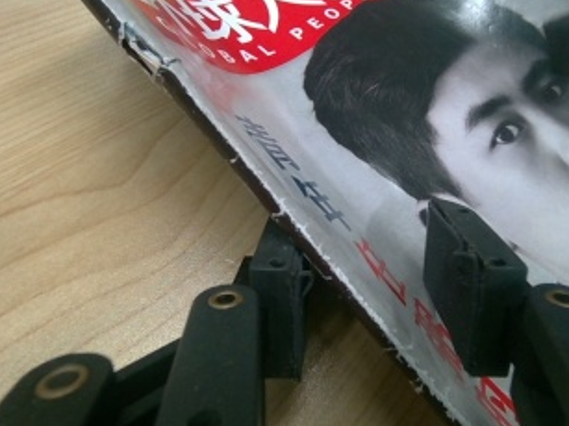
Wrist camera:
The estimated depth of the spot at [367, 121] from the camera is 12.4 centimetres.
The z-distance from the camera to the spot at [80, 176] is 12.3 centimetres.
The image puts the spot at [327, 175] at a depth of 11.1 centimetres.
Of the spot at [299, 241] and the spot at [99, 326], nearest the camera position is the spot at [299, 241].
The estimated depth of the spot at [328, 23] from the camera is 14.9 centimetres.
